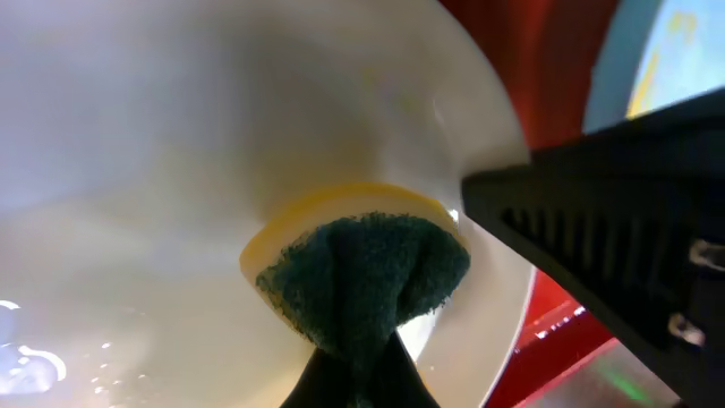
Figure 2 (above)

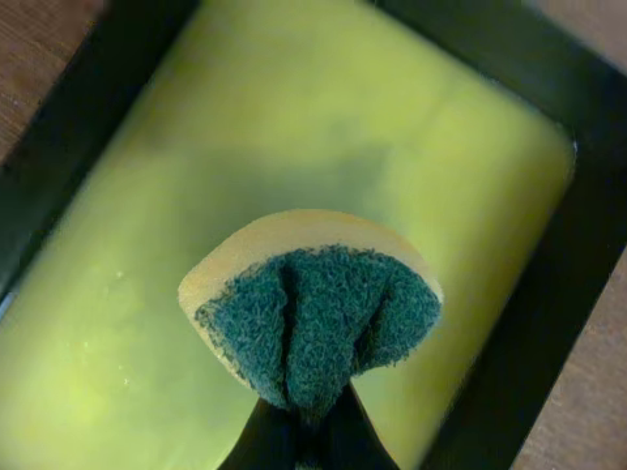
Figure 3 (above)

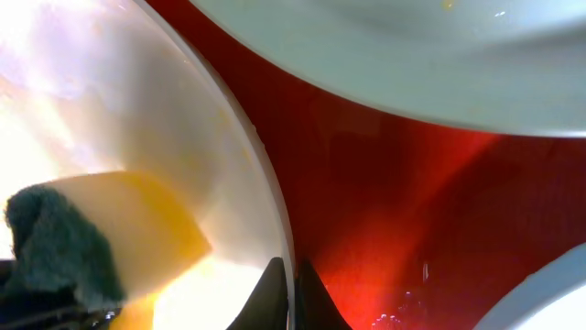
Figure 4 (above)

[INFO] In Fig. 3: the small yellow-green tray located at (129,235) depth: 0.167 m
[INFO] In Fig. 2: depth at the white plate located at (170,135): 0.083 m
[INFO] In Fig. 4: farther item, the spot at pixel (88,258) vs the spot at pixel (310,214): the spot at pixel (310,214)
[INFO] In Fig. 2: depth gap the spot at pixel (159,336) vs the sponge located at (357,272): 0.020 m
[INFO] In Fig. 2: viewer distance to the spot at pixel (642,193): 0.071 m
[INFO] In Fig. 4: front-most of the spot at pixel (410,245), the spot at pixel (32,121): the spot at pixel (410,245)
